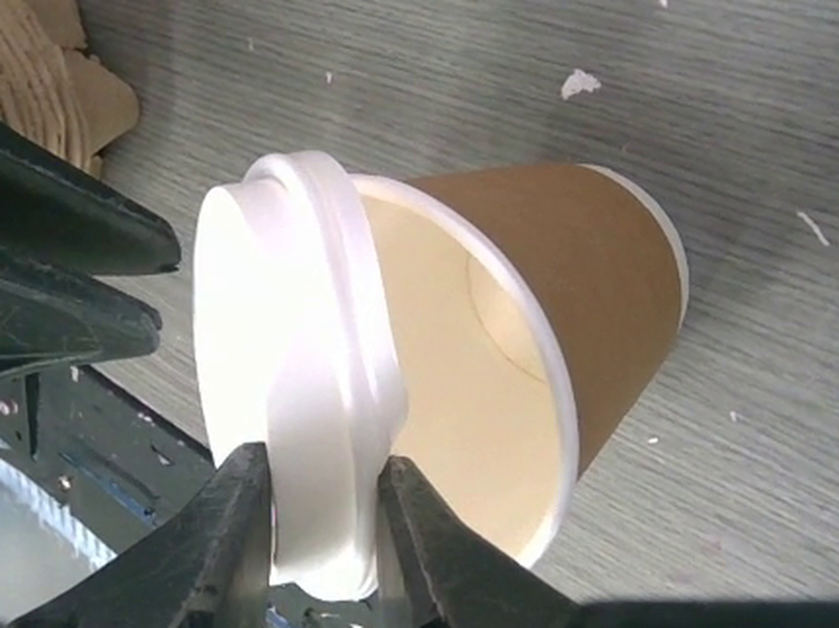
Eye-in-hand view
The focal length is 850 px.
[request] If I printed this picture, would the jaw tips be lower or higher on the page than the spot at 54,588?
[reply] Higher.
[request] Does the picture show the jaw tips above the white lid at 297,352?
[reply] No.
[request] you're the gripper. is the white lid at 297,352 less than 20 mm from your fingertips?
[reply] No.
